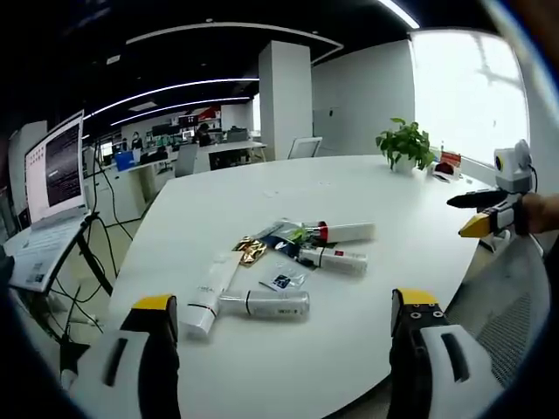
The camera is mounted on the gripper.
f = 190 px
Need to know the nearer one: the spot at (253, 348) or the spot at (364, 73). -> The spot at (253, 348)
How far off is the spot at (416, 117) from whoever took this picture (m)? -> 1.8 m
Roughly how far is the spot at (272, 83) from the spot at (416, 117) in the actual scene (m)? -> 2.2 m
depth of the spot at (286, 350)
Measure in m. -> 0.2 m
